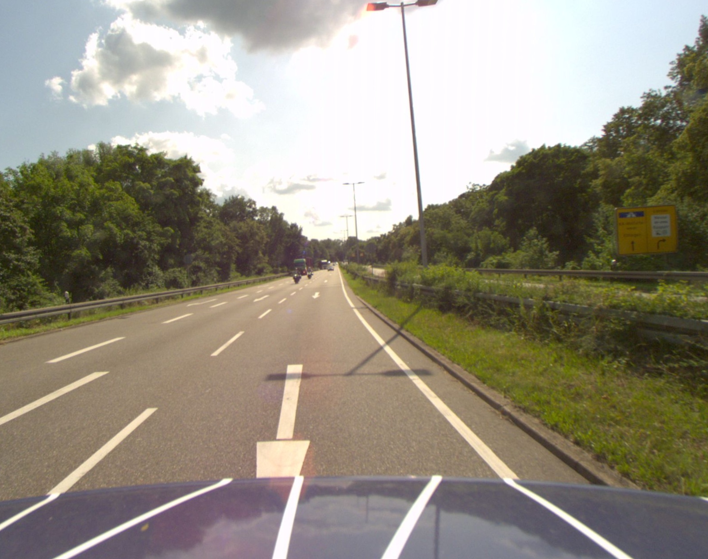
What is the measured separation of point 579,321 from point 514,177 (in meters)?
60.9

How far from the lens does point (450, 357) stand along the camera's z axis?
6.80m

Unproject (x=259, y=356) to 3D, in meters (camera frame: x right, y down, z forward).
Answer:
(-1.92, 1.52, 7.85)

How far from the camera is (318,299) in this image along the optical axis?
21.2 m

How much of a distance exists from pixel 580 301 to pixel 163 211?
112 ft

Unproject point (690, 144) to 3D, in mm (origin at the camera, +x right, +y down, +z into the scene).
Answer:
(18136, -7459, 25094)

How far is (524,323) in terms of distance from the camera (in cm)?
729

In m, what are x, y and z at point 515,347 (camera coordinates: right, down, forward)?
(2.58, 1.12, 7.17)

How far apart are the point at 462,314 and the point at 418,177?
217 inches

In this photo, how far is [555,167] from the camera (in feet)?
190

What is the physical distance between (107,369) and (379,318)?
769cm

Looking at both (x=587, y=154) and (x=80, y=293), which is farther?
(x=587, y=154)

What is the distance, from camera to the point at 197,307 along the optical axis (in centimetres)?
2049

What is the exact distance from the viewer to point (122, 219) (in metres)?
27.9

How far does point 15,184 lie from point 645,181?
43717mm

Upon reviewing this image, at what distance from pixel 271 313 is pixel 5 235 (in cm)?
1145

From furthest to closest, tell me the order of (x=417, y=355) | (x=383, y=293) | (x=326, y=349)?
(x=383, y=293) > (x=326, y=349) > (x=417, y=355)

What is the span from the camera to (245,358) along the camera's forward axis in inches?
303

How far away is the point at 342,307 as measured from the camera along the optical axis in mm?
16880

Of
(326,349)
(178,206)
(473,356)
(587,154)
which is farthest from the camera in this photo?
(587,154)

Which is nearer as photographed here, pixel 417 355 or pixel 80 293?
pixel 417 355

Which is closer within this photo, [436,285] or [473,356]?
[473,356]

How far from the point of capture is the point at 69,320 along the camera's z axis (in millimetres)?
13954
